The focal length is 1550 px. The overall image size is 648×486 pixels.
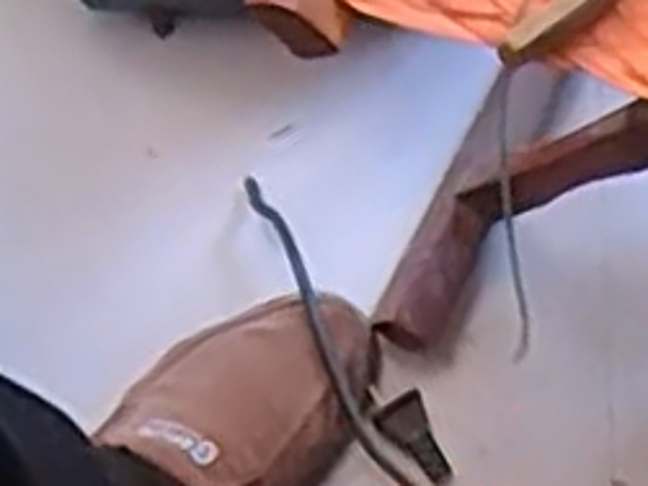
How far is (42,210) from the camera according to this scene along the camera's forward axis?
89.6 centimetres

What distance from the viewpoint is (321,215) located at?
829 mm

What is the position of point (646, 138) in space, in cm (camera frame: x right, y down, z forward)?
(13.9, -4.5, 66.0)

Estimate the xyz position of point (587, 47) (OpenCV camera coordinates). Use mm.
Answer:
(93, -69, 542)

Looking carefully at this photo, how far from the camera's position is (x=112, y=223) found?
34.72 inches

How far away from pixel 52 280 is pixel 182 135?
10.6cm

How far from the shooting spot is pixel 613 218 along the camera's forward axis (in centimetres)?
77.1

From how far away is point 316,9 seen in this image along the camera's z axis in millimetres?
560

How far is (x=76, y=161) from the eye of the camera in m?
0.896

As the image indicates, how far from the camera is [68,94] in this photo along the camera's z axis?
35.89 inches

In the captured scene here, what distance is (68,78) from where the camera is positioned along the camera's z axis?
915 millimetres

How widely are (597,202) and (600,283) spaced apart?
0.040 m

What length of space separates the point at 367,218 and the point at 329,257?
0.029 m

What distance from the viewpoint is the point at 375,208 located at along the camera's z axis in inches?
32.36

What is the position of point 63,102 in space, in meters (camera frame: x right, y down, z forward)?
(-0.147, -0.081, 0.912)

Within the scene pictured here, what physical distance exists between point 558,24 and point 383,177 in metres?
0.306

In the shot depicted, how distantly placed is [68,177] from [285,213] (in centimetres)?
13.8
